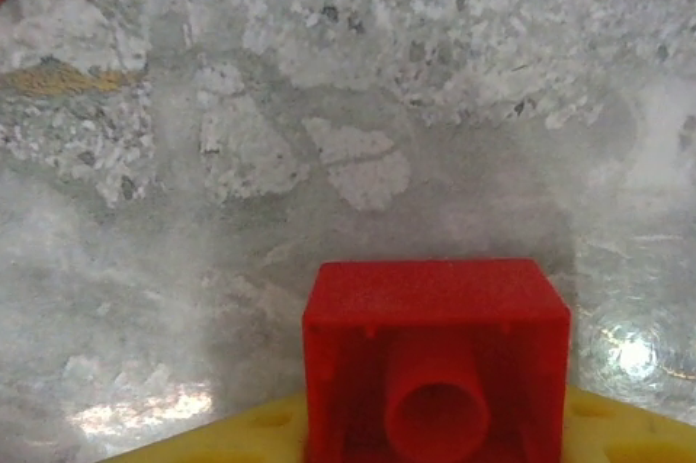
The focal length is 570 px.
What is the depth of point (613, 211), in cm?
8.9
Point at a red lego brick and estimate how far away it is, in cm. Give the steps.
Location: (435, 359)
Opposite edges: (308, 403), (563, 403)
Size in the image = 563 - 308 = 255 px
Physical size ≈ 3.2 cm
Distance from the camera = focal length · physical size / size in the image = 570 · 3.2 / 255 = 7.2 cm
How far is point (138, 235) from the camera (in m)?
0.08
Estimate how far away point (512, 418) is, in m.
0.07
